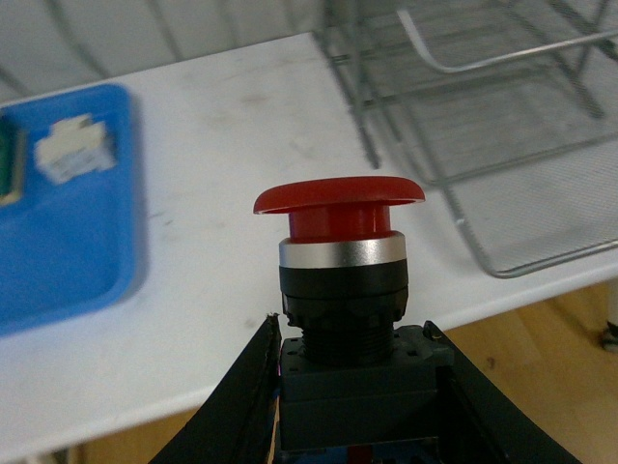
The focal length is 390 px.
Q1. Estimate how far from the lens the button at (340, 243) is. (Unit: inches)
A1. about 3.0 in

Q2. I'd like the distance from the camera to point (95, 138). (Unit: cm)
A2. about 43.9 cm

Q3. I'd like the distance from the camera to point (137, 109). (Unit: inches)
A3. about 20.1 in

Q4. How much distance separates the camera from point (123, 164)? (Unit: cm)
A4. about 45.0 cm

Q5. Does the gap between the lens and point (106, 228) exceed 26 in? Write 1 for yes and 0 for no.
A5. 0

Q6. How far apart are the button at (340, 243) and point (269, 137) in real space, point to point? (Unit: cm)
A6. about 41.6 cm

